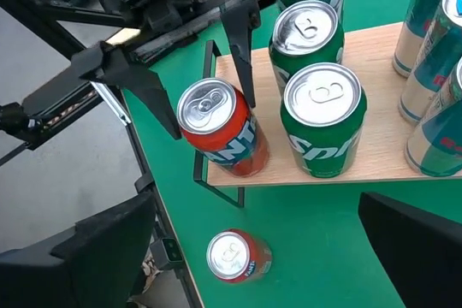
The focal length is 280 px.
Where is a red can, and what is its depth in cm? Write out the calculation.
Location: (239, 252)
Endpoints: (227, 281), (249, 234)
Apparent size = √((249 − 227)² + (281 − 234)²) = 52 px
Real size ≈ 6.1 cm
Depth = focal length × real size / apparent size = 280 × 6.1 / 52 = 32.8 cm
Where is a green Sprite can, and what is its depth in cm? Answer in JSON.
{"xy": [307, 41], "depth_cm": 22.1}
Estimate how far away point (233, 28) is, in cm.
21.3
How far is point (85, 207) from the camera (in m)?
1.663
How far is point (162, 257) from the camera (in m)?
0.439
